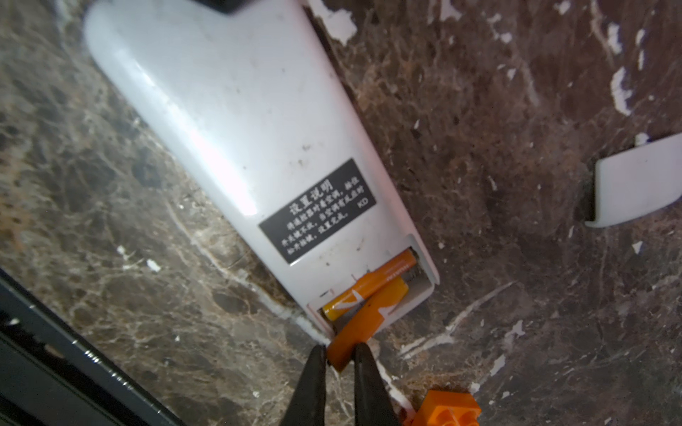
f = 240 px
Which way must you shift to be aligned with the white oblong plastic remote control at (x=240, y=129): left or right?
Left
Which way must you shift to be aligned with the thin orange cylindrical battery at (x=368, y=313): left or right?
Right
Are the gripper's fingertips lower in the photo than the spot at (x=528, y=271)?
Yes
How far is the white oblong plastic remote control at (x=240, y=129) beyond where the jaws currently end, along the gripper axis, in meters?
0.010 meters
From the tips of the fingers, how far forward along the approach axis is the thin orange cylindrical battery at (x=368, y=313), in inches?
0.3 inches
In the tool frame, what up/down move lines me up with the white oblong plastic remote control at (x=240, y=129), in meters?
Up by 0.079 meters
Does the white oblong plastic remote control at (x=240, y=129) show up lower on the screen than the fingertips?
No
